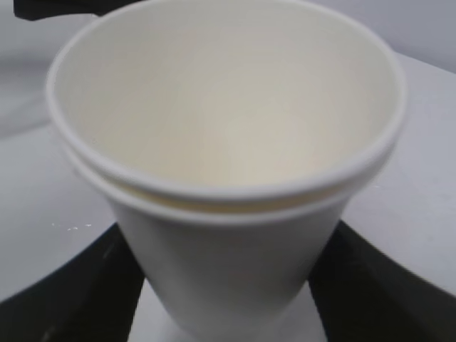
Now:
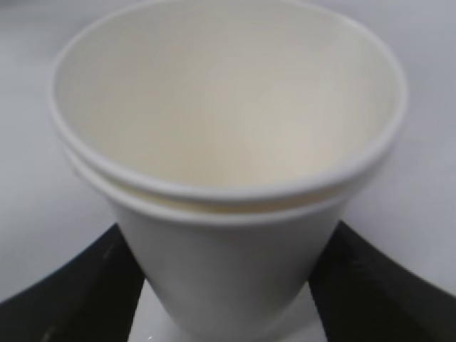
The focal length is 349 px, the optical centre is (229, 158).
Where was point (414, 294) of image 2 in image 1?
on the gripper
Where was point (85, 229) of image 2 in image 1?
out of view
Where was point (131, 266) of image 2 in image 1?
on the gripper
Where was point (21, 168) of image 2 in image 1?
out of view
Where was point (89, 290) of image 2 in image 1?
on the gripper
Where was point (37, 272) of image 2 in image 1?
out of view
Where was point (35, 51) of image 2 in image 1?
out of view
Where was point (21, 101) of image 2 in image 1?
out of view
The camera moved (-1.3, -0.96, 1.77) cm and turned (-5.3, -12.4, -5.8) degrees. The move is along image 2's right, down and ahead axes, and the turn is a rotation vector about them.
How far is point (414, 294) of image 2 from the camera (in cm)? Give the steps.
In image 1: it moves with the camera, so can't triangulate
Depth ≈ 7.1 cm
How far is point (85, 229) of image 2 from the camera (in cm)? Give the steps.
In image 1: out of view, so can't triangulate
Depth ≈ 17.2 cm
